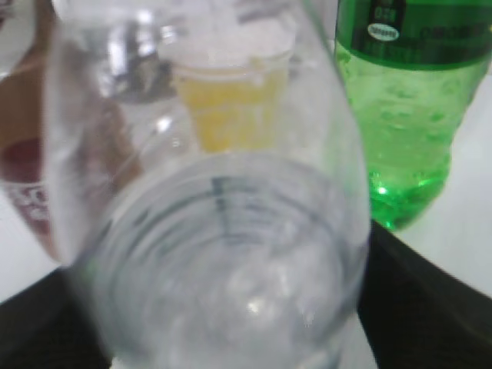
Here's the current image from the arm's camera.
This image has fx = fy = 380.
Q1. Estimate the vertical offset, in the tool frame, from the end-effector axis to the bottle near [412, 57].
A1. up: 56 mm

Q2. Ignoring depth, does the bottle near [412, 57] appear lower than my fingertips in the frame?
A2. no

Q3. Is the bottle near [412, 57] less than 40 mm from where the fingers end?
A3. no

